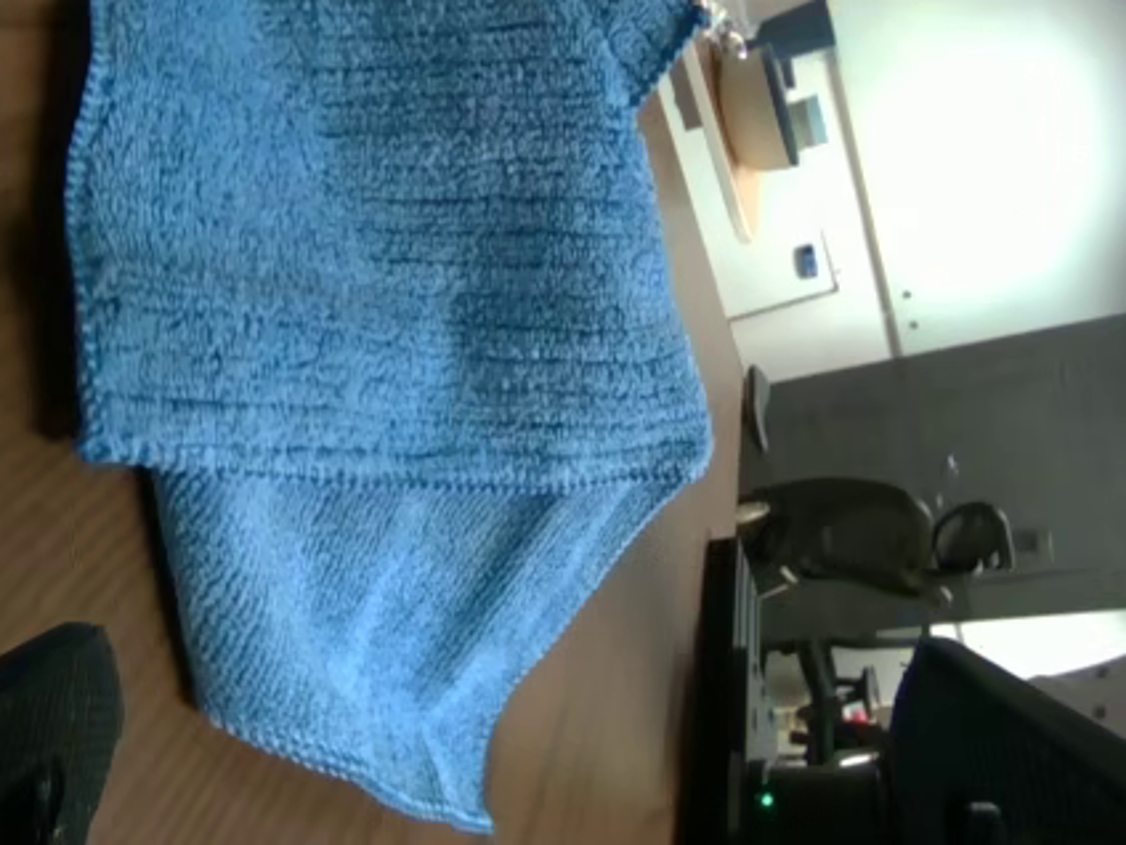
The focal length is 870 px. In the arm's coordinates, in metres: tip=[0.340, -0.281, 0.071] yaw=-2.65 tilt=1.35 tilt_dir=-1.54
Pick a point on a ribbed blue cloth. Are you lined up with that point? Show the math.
Ribbed blue cloth: pixel (391, 378)
Spot straight below the gripper: (3, 735)
Offset right in the image ≈ 0.040 m
Offset up in the image ≈ 0.077 m
Image right, in the arm's axes = (cos(yaw), sin(yaw)) = (cos(-2.65), sin(-2.65)) = (-0.882, -0.472)
Image up, in the arm's axes = (-sin(yaw), cos(yaw)) = (0.472, -0.882)
Move = offset right * image right + offset up * image up = 0.040 * (-0.882, -0.472) + 0.077 * (0.472, -0.882) = (0.001, -0.087) m
Goal = tip + move = (0.340, -0.281) + (0.001, -0.087) = (0.341, -0.368) m
Length of the move = sqrt(0.001^2 + (-0.087)^2) = 0.087 m
Lined up (within 0.02 m)? 0.087 >= 0.02, so no
